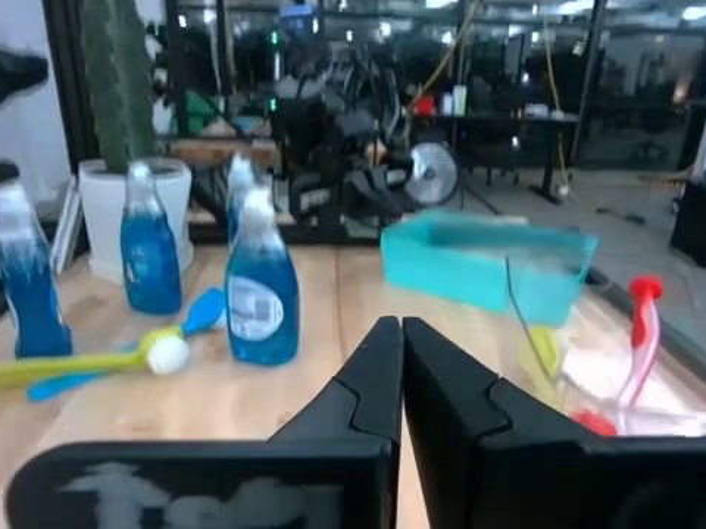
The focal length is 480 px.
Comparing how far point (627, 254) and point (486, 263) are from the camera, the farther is point (627, 254).
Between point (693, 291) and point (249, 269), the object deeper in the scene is point (693, 291).
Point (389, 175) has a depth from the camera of 25 inches.
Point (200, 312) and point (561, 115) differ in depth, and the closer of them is point (200, 312).
